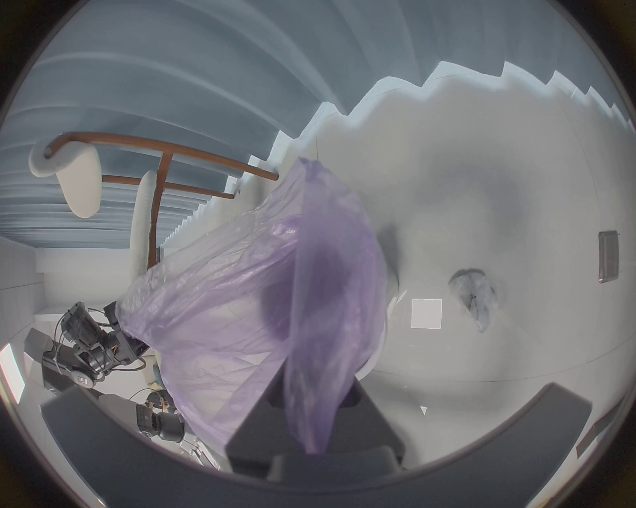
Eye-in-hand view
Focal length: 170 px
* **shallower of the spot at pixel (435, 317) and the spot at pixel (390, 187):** The spot at pixel (435, 317)
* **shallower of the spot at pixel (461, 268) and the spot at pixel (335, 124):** The spot at pixel (461, 268)
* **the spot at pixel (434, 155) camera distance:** 0.320m
